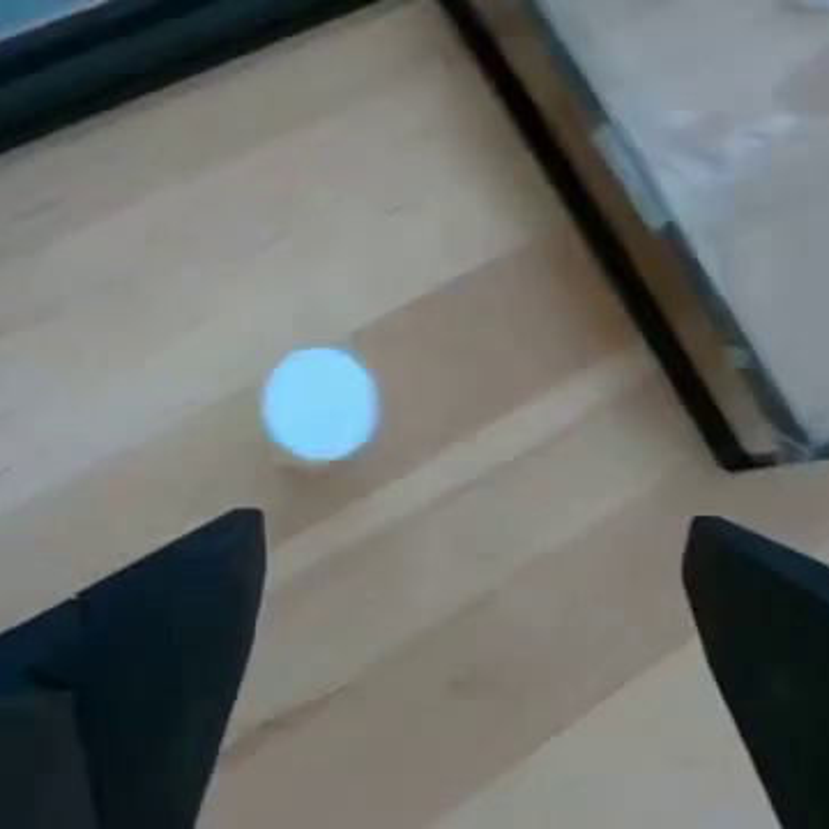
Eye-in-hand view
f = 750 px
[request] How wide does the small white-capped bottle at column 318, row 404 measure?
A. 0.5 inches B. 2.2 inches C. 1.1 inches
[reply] C. 1.1 inches
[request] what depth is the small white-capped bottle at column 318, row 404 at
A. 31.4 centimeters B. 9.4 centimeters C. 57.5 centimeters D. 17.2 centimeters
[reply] D. 17.2 centimeters
